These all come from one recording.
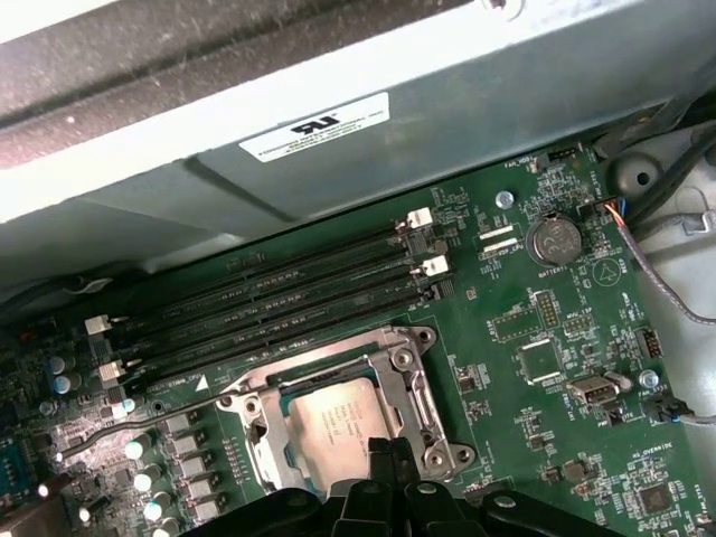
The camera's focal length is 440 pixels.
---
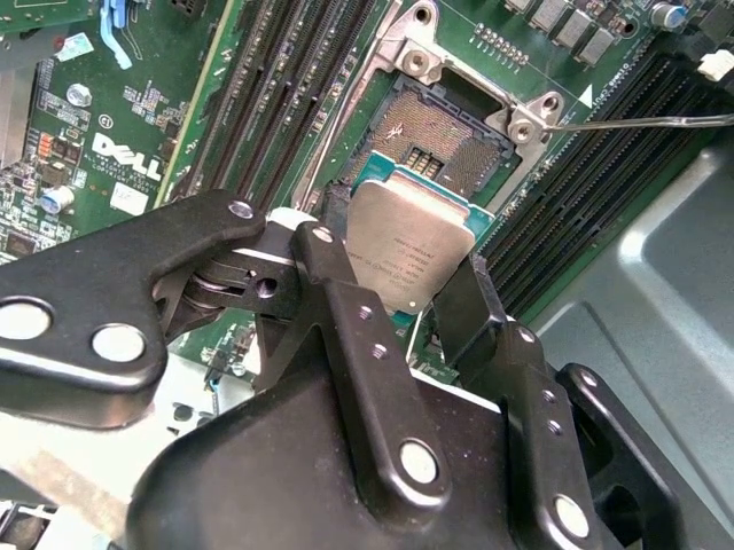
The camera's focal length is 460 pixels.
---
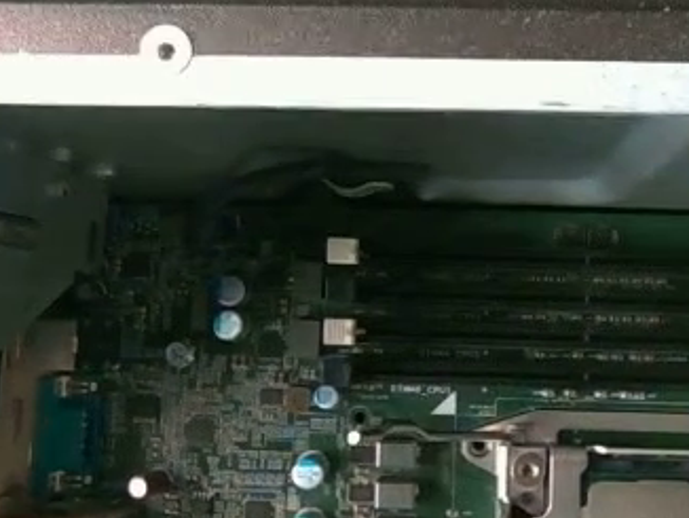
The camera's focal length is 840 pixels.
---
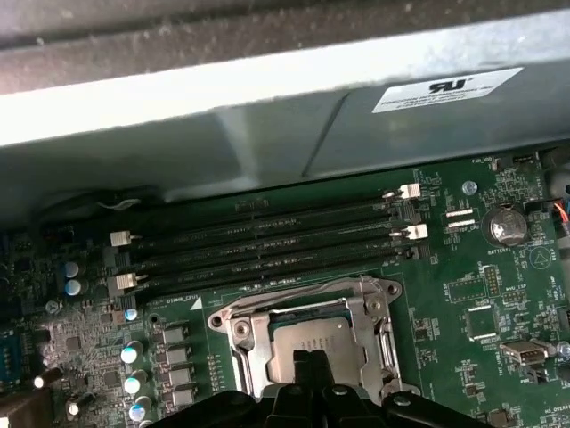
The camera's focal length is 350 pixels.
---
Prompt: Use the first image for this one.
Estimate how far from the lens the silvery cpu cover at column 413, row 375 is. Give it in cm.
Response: 19.3

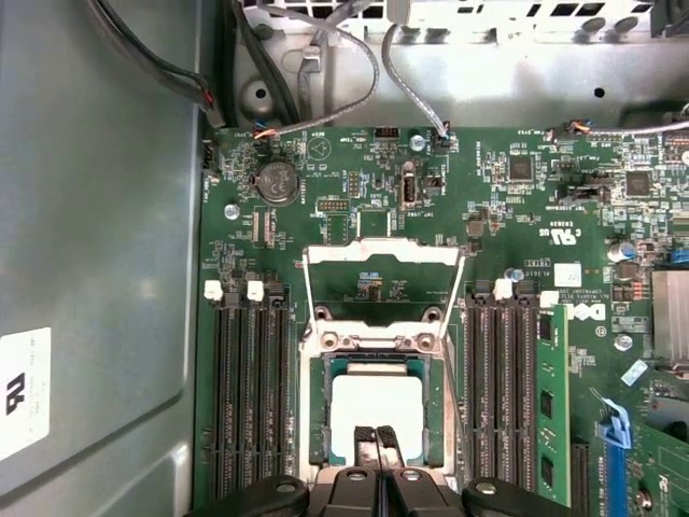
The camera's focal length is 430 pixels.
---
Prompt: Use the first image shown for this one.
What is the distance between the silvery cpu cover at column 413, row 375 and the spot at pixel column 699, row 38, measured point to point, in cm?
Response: 14.7

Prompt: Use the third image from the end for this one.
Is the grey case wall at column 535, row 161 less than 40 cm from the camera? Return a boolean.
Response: true

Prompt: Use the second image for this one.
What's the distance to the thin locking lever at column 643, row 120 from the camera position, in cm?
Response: 12.7

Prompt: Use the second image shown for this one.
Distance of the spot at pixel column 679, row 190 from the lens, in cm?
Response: 18.1

